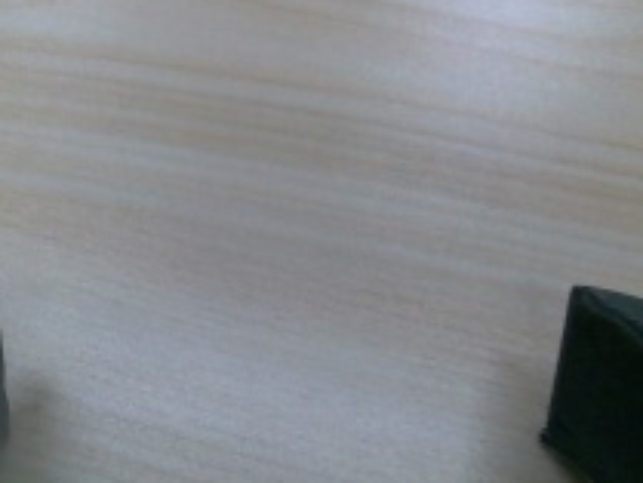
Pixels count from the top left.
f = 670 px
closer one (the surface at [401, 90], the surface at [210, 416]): surface at [210, 416]
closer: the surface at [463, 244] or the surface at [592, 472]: surface at [592, 472]
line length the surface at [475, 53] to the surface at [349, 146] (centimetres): 3.8
